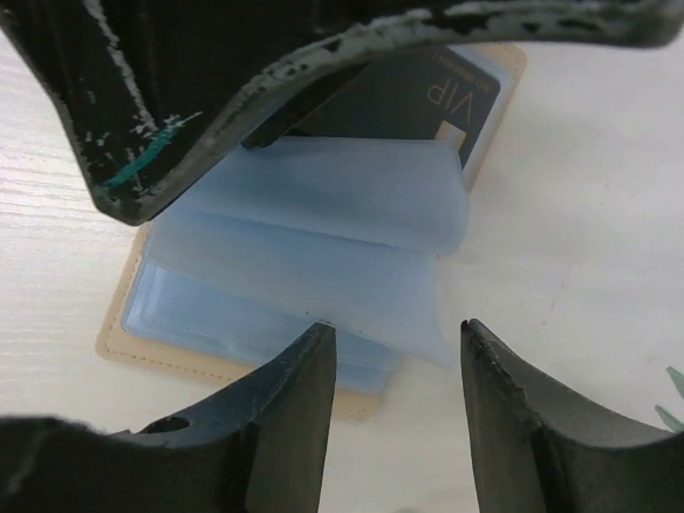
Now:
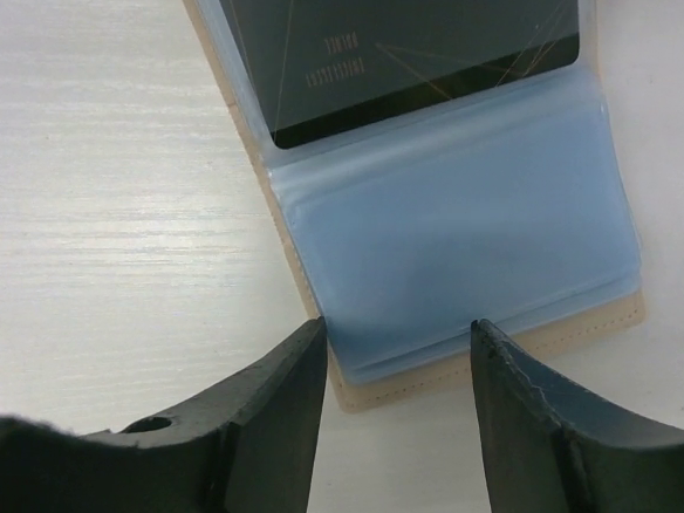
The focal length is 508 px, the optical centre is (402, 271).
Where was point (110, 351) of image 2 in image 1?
[61, 173]
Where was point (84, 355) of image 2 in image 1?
[31, 171]
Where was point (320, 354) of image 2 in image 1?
on the gripper
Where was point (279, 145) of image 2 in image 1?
moved
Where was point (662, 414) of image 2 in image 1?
[529, 323]
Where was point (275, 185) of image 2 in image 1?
moved
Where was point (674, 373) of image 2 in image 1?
[542, 289]
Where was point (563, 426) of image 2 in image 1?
on the gripper
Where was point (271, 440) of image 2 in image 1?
on the gripper
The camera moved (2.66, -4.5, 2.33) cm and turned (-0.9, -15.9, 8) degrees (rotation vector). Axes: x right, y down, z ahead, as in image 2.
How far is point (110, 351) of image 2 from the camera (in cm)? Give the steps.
In image 1: (61, 173)
Lens distortion: small
With the camera's turn undone = (61, 173) rotated by (0.9, 15.9, -8) degrees = (227, 211)
Parallax in y = 211 - 351 = -140 px
Pixels from centre = 211 - 271 = -60 px
Depth = (focal length × move down - pixels from centre × move ahead) / parallax = (508 × (-4.5) - (-60) × 2.33) / (-140) = (-2286 - (-139.8)) / (-140) = -2146.2 / (-140) = 15.3 cm
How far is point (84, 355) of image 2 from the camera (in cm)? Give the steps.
In image 1: (31, 171)
Lens distortion: small
With the camera's turn undone = (31, 171) rotated by (0.9, 15.9, -8) degrees = (205, 214)
Parallax in y = 214 - 355 = -141 px
Pixels from centre = 214 - 271 = -57 px
Depth = (focal length × move down - pixels from centre × move ahead) / parallax = (508 × (-4.5) - (-57) × 2.33) / (-141) = (-2286 - (-132.81)) / (-141) = -2153.19 / (-141) = 15.3 cm
